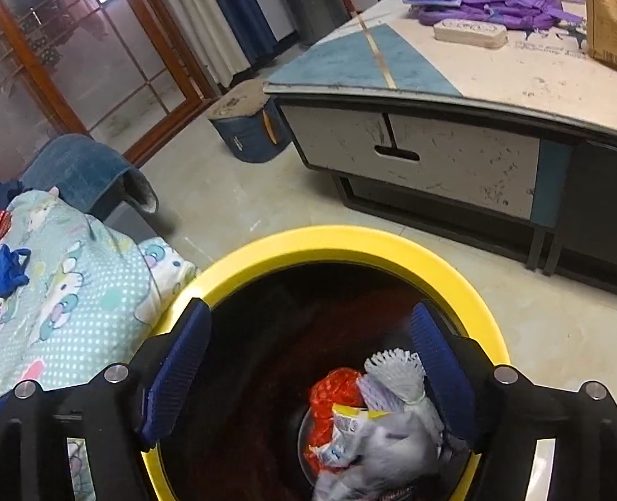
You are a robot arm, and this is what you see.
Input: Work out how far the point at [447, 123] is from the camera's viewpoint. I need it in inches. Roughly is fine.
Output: 20 in.
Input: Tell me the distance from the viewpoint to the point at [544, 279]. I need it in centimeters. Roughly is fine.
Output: 63 cm.
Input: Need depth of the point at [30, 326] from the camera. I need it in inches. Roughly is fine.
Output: 10 in.
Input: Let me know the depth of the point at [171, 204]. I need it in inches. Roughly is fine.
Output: 55 in.
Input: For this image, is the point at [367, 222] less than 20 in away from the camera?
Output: No.
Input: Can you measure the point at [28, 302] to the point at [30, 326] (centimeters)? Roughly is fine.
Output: 5 cm.
